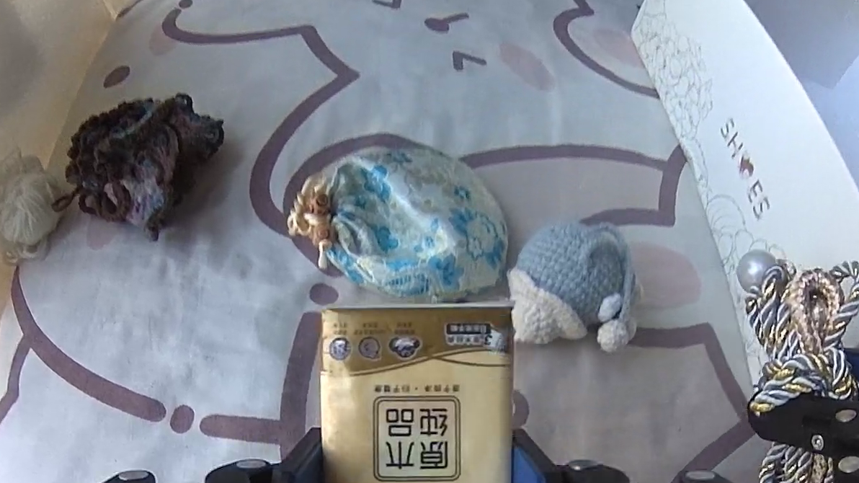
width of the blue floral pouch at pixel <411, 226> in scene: 10 cm
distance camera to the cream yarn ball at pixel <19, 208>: 25 cm
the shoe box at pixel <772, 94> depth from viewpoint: 22 cm
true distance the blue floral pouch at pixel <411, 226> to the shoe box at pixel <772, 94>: 21 cm
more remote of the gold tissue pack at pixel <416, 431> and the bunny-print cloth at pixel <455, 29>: the bunny-print cloth
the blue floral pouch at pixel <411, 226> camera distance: 25 cm
